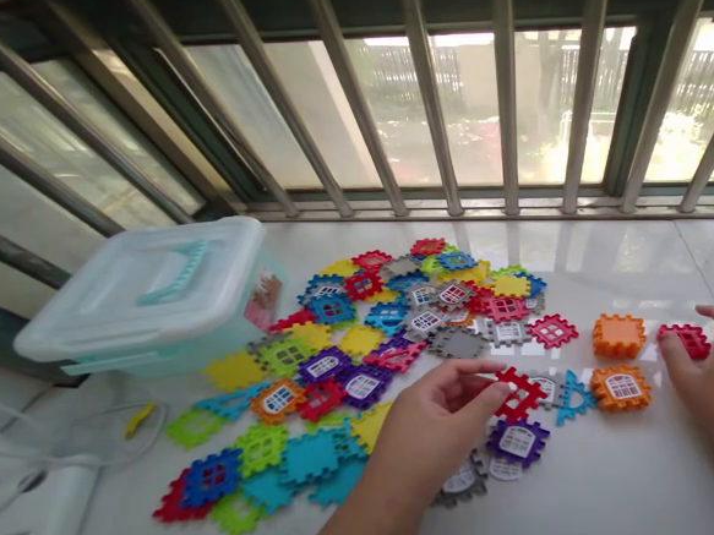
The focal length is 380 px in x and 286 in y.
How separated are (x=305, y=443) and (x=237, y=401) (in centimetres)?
11.5

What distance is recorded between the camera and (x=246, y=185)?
842 mm

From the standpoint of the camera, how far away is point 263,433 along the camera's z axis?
445 millimetres

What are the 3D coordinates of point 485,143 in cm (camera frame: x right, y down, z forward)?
(135.2, -180.5, 398.2)

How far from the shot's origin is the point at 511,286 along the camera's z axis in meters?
0.48

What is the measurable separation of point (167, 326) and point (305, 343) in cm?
13.7

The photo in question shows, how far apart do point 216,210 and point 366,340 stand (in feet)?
1.70

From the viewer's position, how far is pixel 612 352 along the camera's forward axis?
342 mm

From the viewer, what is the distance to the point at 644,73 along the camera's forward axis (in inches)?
16.22

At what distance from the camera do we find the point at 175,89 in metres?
0.71

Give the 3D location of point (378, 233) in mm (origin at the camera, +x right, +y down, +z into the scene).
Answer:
(43, -81, 717)

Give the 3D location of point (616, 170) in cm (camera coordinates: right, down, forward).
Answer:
(41.7, -22.0, 53.5)

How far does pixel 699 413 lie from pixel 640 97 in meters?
0.53

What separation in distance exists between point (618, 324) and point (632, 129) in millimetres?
399

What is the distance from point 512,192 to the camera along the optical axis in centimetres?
57.5

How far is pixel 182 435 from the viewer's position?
0.48m

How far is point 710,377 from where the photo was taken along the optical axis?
0.25 metres
